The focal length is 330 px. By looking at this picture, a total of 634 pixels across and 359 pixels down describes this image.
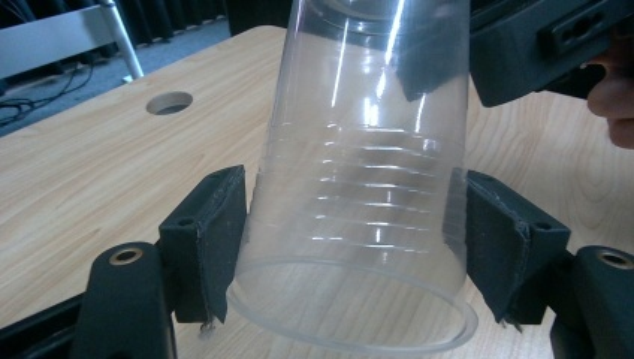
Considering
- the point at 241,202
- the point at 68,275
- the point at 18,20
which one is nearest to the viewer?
the point at 241,202

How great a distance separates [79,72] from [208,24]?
3.025ft

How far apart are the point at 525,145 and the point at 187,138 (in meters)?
0.31

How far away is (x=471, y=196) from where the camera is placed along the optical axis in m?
0.09

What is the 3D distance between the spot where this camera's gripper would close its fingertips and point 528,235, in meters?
0.06

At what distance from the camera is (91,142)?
1.002ft

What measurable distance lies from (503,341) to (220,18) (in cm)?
270.8

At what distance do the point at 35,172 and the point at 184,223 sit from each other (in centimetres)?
29.5

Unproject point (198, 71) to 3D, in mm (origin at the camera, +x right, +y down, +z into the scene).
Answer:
(-152, -139, 413)

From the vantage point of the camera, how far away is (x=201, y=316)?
0.07m

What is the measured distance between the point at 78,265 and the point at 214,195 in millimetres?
185

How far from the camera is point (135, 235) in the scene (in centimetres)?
22.4

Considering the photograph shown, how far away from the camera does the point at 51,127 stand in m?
0.33

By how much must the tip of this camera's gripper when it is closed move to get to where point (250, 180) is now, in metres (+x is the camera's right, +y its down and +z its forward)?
(-0.063, -0.007, 0.149)

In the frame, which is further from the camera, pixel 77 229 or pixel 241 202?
pixel 77 229

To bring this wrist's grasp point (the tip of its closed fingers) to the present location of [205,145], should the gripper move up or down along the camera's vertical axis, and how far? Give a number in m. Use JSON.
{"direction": "up", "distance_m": 0.039}

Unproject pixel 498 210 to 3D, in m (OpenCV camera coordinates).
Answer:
(0.044, 0.007, 0.079)

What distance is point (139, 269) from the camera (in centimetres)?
6.4

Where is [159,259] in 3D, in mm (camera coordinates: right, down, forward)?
(-33, 17, 68)

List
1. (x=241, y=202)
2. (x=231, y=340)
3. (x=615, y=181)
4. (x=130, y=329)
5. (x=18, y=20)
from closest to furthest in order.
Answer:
1. (x=130, y=329)
2. (x=241, y=202)
3. (x=231, y=340)
4. (x=615, y=181)
5. (x=18, y=20)

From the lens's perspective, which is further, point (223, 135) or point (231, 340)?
point (223, 135)

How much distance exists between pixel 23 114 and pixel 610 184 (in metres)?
2.03

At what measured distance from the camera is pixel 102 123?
0.33 metres

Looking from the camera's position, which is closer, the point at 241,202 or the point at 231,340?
the point at 241,202

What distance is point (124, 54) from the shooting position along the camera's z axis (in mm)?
1492

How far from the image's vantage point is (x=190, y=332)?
0.17 m

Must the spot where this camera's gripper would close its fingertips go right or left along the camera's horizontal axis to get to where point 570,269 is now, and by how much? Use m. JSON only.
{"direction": "right", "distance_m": 0.044}
